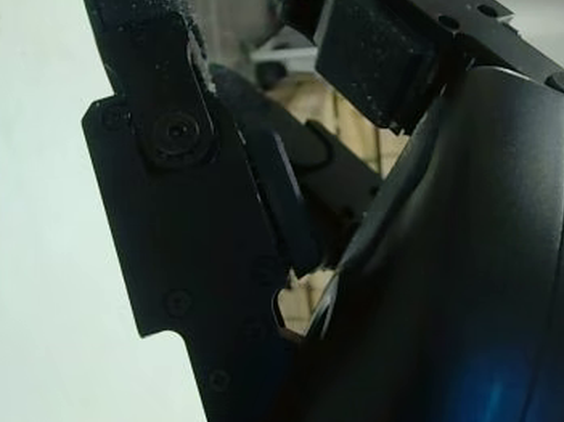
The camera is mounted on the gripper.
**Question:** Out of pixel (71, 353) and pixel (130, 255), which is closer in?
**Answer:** Pixel (130, 255)

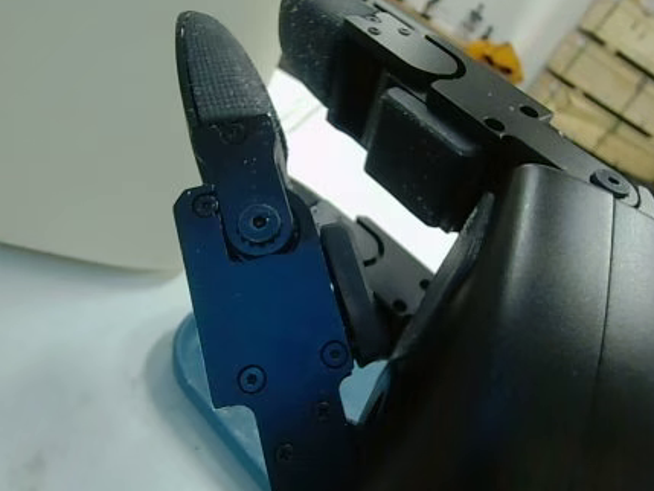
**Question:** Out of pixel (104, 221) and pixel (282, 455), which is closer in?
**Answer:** Pixel (282, 455)

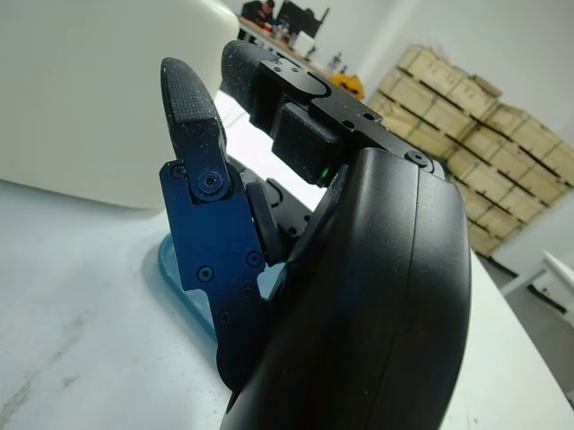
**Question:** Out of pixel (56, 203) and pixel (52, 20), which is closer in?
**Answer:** Pixel (52, 20)

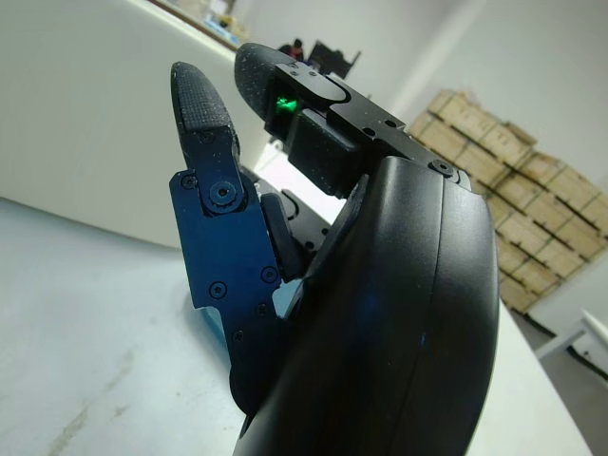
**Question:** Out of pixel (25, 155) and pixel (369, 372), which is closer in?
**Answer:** Pixel (369, 372)

